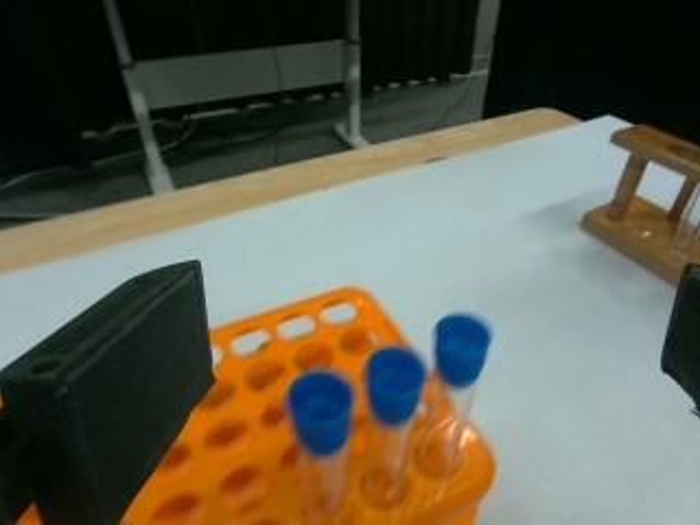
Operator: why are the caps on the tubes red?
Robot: they're not red, they're blue
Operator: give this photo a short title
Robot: capped tubes in an orange rack
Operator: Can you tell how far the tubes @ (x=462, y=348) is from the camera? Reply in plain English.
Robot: Its depth is about 5.1 inches.
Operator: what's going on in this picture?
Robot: three clear tubes with blue caps stand in an orange rack on a white-covered table, with a wooden rack off to the right and dark gripper fingers at the edges.
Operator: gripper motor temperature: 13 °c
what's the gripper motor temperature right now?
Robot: 13 °c
